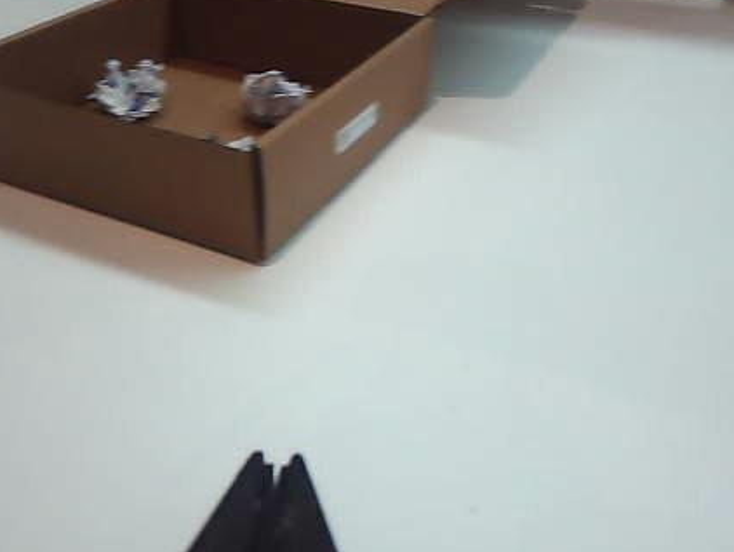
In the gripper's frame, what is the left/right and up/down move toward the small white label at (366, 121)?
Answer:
0.009 meters to the right, 0.113 meters down
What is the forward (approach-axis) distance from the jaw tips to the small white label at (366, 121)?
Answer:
0.316 meters
